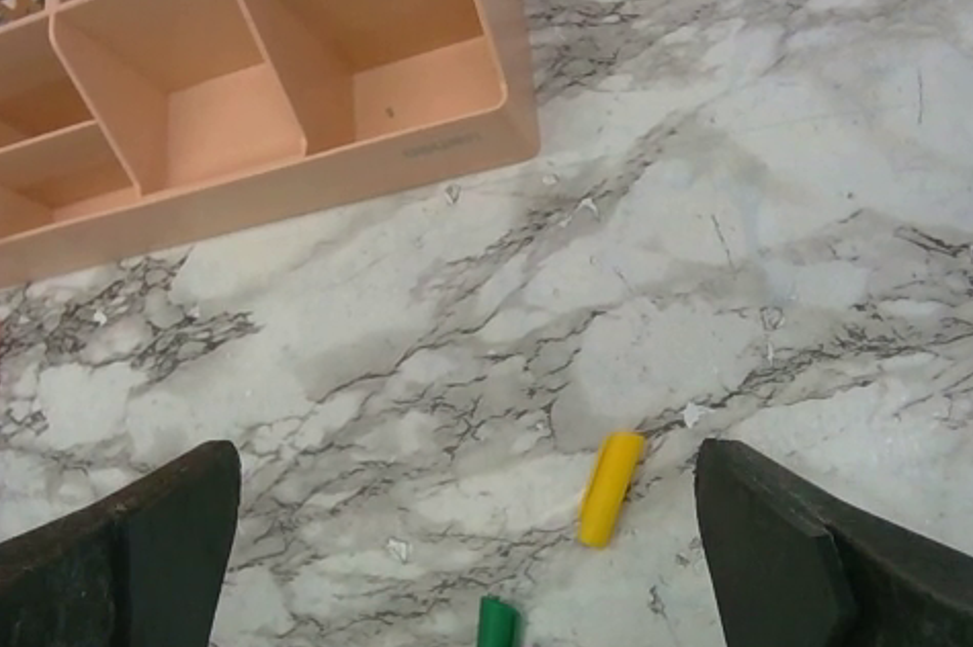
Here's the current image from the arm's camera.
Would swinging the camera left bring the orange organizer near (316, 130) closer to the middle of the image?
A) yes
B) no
A
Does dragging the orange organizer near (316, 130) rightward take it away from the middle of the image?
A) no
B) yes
A
